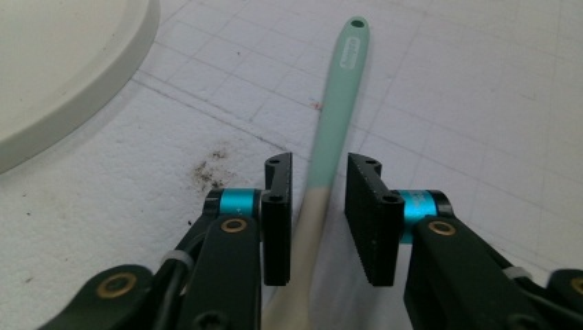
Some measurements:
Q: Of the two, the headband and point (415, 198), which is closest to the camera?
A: No headband in this image
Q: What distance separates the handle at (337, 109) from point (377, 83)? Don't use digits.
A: Three centimetres
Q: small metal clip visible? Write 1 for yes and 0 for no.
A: 0
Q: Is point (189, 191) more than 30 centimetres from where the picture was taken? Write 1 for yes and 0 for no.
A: 0
